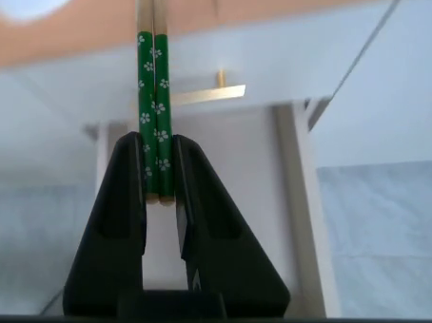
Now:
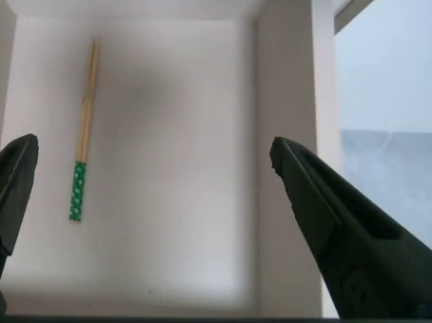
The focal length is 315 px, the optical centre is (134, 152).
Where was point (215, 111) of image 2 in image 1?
[258, 169]
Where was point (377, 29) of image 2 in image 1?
[340, 119]
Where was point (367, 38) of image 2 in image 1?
[338, 122]
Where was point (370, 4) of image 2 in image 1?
[326, 112]
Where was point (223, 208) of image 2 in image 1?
[271, 232]
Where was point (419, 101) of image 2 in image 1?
[415, 144]
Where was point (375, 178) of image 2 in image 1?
[425, 203]
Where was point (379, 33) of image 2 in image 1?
[343, 120]
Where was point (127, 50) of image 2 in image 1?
[196, 138]
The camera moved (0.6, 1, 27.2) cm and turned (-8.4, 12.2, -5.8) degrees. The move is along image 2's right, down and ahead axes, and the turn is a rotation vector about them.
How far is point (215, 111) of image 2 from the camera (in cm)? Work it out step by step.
In image 1: (258, 169)
Lens distortion: small
Without the rotation = (258, 169) rotated by (8.4, -12.2, 5.8) degrees = (186, 131)
Shift in x = 186 - 215 = -29 px
Pixels from centre = 186 - 134 = 52 px
Depth = (focal length * move right - pixels from centre * move ahead) / shift = (315 * 0.6 - 52 * 27.2) / (-29) = (189 - 1414.4) / (-29) = -1225.4 / (-29) = 42.3 cm
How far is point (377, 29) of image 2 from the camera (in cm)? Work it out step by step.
In image 1: (340, 119)
Lens distortion: small
Without the rotation = (340, 119) rotated by (8.4, -12.2, 5.8) degrees = (262, 94)
Shift in x = 262 - 377 = -115 px
Pixels from centre = 262 - 134 = 128 px
Depth = (focal length * move right - pixels from centre * move ahead) / shift = (315 * 0.6 - 128 * 27.2) / (-115) = (189 - 3481.6) / (-115) = -3292.6 / (-115) = 28.6 cm
